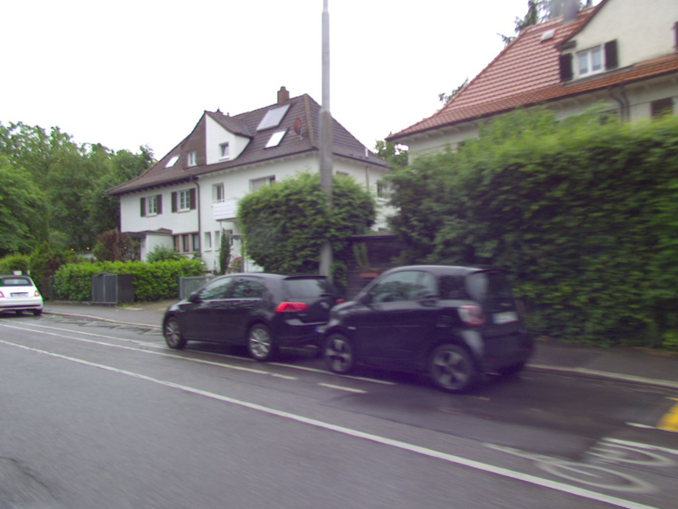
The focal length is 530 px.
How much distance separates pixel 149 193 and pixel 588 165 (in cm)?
3335

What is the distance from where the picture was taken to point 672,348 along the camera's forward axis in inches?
312

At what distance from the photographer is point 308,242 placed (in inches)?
506

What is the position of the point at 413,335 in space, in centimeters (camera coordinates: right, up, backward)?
(92, -97, -653)

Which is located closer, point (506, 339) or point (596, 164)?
point (506, 339)

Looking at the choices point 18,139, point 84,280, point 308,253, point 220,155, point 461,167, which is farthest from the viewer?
point 18,139

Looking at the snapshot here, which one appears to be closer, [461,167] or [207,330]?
[207,330]

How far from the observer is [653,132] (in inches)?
306

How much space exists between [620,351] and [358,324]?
4366 millimetres

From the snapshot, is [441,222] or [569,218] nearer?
[569,218]

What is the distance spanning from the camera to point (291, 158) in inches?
1105

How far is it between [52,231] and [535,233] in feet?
183

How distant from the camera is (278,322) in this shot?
850 cm

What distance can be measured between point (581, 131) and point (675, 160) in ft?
5.32

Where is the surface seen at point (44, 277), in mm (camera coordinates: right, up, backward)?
(-14829, -1108, -27500)

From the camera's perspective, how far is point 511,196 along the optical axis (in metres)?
9.15

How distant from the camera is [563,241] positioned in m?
8.94

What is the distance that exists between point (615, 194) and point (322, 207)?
6.39 metres

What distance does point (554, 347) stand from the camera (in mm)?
9035

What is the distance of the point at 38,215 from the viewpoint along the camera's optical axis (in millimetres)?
49429

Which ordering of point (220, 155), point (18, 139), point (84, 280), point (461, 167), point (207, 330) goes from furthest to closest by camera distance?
point (18, 139) > point (220, 155) > point (84, 280) > point (461, 167) > point (207, 330)

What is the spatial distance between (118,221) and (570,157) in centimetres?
4094

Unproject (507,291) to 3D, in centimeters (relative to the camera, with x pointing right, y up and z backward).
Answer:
(224, -48, -700)
